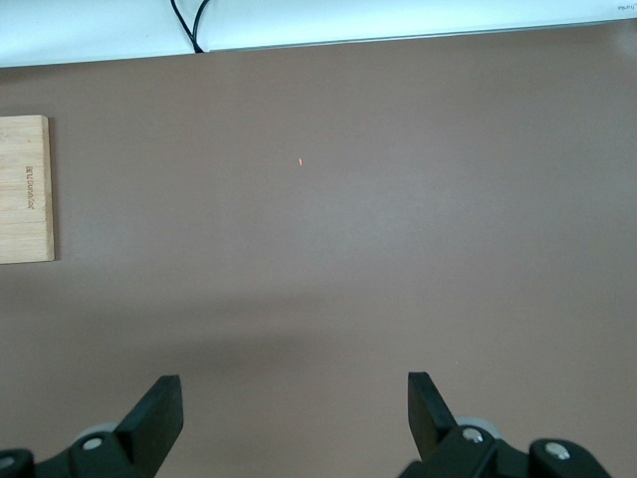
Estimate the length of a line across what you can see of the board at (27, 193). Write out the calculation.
Actual size ≈ 23.9 cm
Edge pixels: (27, 116), (27, 261)
Apparent size = 261 - 116 = 145 px
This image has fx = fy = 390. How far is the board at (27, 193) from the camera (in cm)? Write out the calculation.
Distance = focal length × actual size / apparent size = 390 × 23.9 / 145 = 64.3 cm
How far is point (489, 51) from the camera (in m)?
0.637
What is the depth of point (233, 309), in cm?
62.7
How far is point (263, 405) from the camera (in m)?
0.622
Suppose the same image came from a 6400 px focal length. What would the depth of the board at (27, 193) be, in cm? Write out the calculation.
Distance = focal length × actual size / apparent size = 6400 × 23.9 / 145 = 1054.9 cm
